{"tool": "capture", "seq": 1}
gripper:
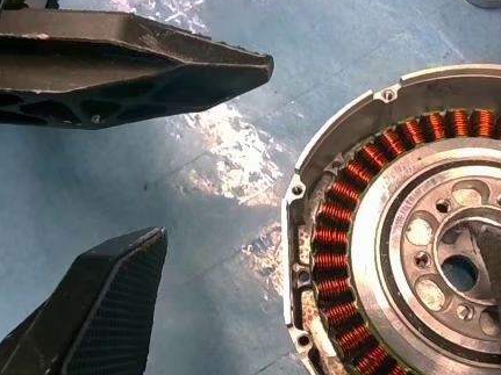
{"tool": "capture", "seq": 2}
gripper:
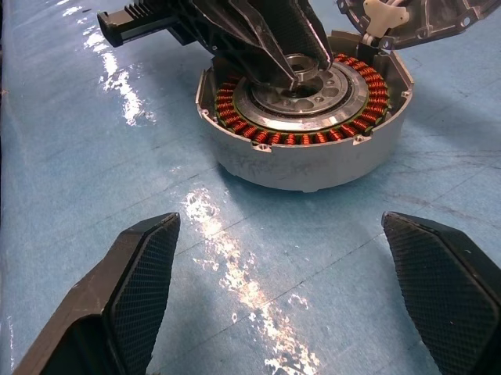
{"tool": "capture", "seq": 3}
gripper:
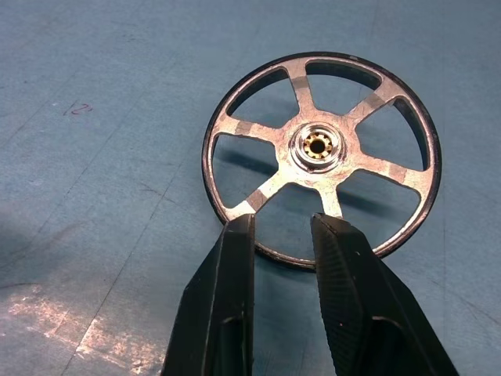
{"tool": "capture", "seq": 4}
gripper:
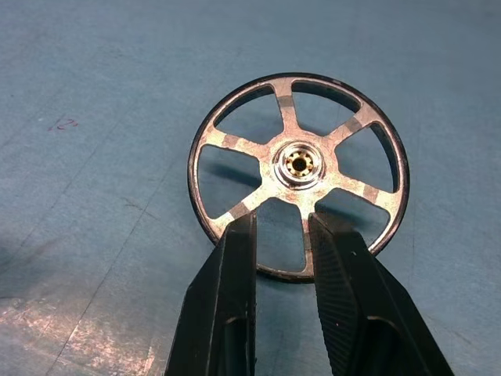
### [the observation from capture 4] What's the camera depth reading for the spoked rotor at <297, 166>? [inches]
Looks like 4.5 inches.

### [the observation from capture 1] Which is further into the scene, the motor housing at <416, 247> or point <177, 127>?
Point <177, 127>, by depth.

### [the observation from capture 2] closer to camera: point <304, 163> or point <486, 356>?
That's point <486, 356>.

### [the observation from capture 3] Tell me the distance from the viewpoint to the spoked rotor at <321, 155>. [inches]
Roughly 4.4 inches from the viewpoint.

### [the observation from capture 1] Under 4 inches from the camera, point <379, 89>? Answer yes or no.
No.

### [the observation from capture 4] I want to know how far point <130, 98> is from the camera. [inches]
The camera is 6.8 inches from point <130, 98>.

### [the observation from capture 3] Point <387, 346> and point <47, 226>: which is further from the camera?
The farther one is point <47, 226>.

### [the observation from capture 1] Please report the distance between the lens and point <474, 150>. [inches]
4.5 inches or so.

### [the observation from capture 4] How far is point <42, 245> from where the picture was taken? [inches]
Roughly 5.0 inches.

